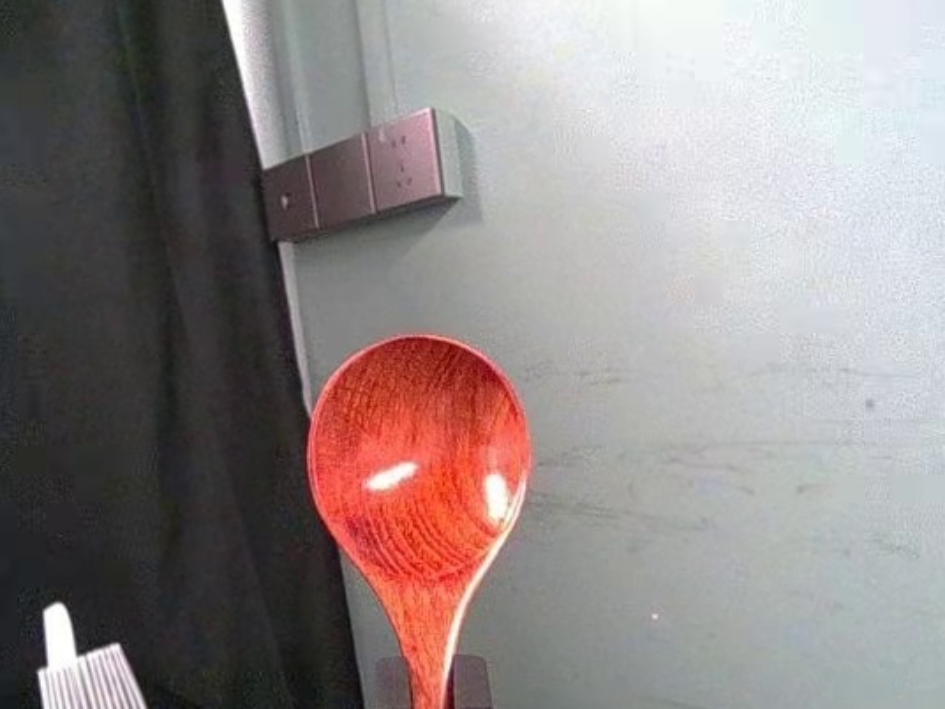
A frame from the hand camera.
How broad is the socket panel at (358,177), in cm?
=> 8.9
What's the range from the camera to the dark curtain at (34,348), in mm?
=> 765
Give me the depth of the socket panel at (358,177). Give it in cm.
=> 74.8
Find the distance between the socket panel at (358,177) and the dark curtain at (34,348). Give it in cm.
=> 40.4
